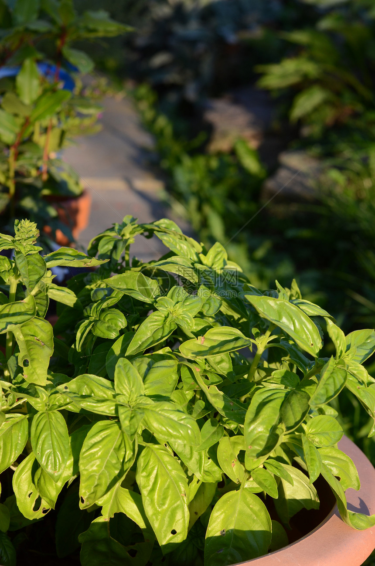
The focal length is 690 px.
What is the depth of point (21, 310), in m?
0.54
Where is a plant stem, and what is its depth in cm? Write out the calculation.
Pixel: (9, 332)
Edges: (6, 380), (14, 276)
Size in the image = √((14 - 6)² + (380 - 276)²) = 104 px
True size ≈ 8.6 cm
Depth = focal length × true size / size in the image = 690 × 8.6 / 104 = 57.1 cm
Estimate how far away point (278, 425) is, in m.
0.53
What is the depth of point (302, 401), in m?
0.53
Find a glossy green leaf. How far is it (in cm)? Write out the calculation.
Pixel: (163, 494)
Edges: (153, 444), (172, 548)
Size in the image = √((172 - 153)² + (548 - 444)²) = 106 px
True size ≈ 8.2 cm
Depth = focal length × true size / size in the image = 690 × 8.2 / 106 = 53.4 cm
